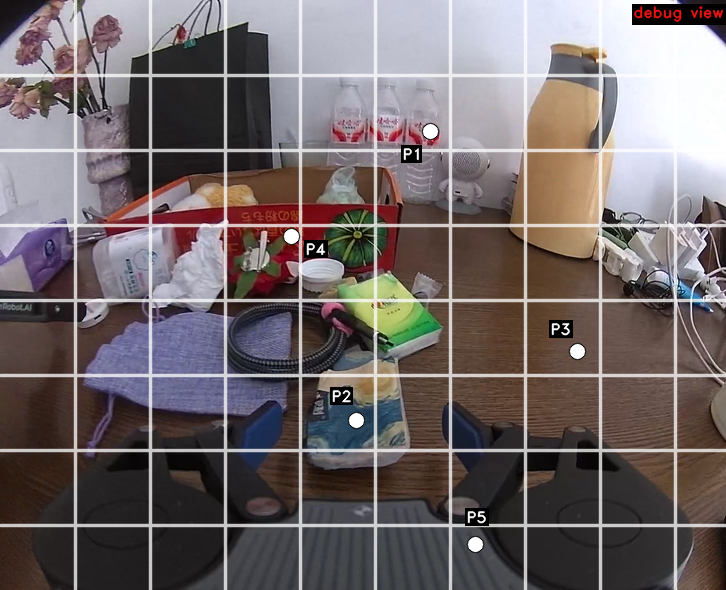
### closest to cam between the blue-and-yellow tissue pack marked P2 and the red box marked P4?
The blue-and-yellow tissue pack.

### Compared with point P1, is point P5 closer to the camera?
Yes.

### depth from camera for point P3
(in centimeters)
Roughly 23.9 cm.

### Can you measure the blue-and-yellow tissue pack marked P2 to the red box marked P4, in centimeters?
Roughly 20.4 cm.

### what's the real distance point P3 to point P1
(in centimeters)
Roughly 41.6 cm.

